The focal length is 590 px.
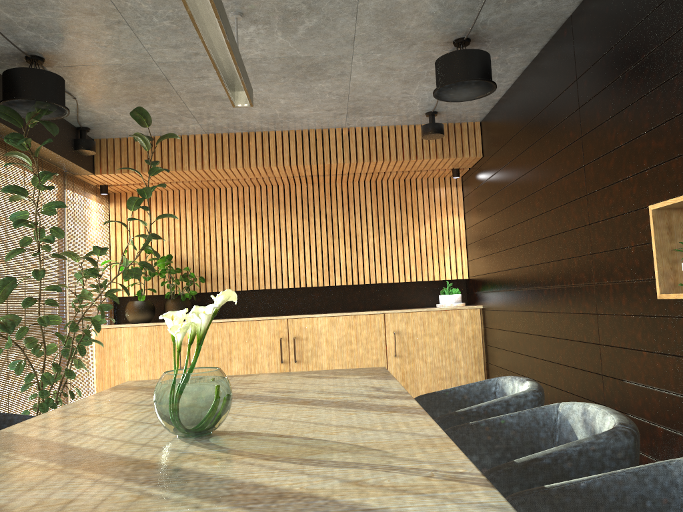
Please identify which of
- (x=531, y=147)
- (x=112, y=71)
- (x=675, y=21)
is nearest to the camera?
(x=675, y=21)

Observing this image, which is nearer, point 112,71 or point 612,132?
point 612,132

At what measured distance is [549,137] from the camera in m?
5.04

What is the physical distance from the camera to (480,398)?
341 centimetres

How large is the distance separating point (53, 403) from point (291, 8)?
406 cm

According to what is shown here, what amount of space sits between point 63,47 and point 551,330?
4656mm

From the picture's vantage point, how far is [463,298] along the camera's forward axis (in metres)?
8.32

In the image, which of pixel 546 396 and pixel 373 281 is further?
pixel 373 281

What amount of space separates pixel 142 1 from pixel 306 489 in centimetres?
362

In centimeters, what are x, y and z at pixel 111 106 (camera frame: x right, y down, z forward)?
(-232, -151, 596)

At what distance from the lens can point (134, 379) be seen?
7329 mm

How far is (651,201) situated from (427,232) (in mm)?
4693

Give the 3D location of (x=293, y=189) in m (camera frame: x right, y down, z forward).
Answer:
(-0.66, -0.93, 8.18)

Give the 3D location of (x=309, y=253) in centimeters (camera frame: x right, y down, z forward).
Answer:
(-44, -3, 815)

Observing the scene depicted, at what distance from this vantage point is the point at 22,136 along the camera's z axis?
486 centimetres

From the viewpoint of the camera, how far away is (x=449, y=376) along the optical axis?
7422mm

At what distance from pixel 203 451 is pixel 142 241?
21.6ft

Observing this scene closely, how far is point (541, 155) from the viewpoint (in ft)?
17.2

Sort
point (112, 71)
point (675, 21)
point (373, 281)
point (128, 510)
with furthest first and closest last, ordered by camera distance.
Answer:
point (373, 281) > point (112, 71) > point (675, 21) > point (128, 510)

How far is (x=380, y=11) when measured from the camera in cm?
430

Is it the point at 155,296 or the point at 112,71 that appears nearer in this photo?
the point at 112,71

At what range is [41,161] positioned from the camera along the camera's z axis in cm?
621

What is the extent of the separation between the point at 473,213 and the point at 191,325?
5918 millimetres
